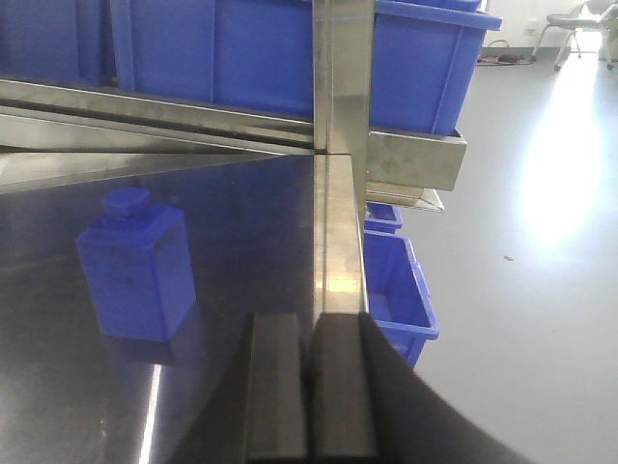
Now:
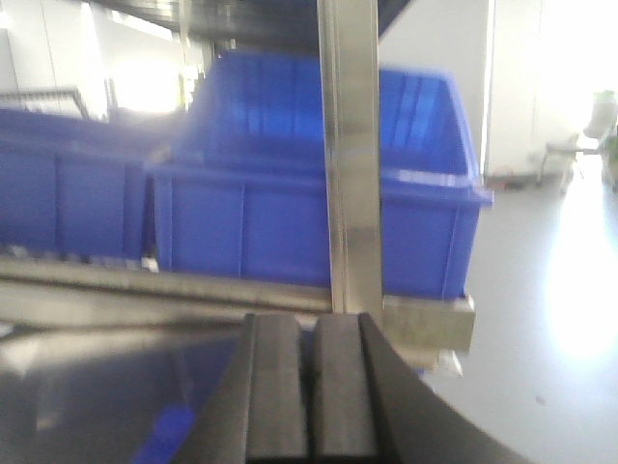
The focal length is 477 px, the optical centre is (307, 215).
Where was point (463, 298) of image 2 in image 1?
[454, 136]
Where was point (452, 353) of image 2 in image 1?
[435, 191]
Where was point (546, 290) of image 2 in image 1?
[527, 163]
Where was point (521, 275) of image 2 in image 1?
[505, 149]
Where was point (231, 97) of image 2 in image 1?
out of view
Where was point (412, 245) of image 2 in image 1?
[406, 71]
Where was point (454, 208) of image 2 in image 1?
[457, 26]
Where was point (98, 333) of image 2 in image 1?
[55, 156]
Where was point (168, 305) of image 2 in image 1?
[133, 130]
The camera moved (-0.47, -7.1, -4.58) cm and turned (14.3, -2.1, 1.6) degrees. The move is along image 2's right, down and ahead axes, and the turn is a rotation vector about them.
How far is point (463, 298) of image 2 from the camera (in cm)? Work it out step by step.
In image 1: (454, 136)
Lens distortion: small
Corrected for the turn = (454, 136) rotated by (-14.3, 2.1, -1.6) degrees = (471, 251)
Parallax in y = 251 - 298 = -47 px
Pixels from centre = 251 - 215 = 36 px
Depth = (focal length * move down - pixels from centre * move ahead) / parallax = (477 * (-7.1) - 36 * (-4.58)) / (-47) = (-3386.7 - (-164.88)) / (-47) = -3221.82 / (-47) = 68.5 cm
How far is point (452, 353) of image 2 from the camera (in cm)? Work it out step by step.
In image 1: (435, 191)
Lens distortion: small
Corrected for the turn = (435, 191) rotated by (-14.3, 2.1, -1.6) degrees = (457, 308)
Parallax in y = 308 - 353 = -45 px
Pixels from centre = 308 - 215 = 93 px
Depth = (focal length * move down - pixels from centre * move ahead) / parallax = (477 * (-7.1) - 93 * (-4.58)) / (-45) = (-3386.7 - (-425.94)) / (-45) = -2960.76 / (-45) = 65.8 cm
